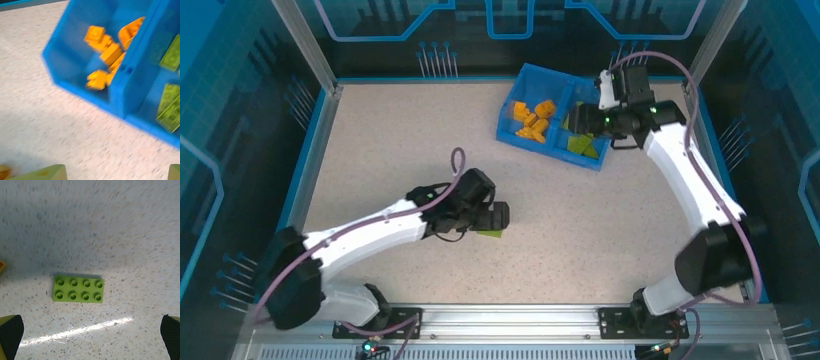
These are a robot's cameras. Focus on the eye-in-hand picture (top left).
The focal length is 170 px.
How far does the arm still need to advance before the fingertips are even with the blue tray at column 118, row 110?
17.1 centimeters

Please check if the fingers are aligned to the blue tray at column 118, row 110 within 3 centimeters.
no

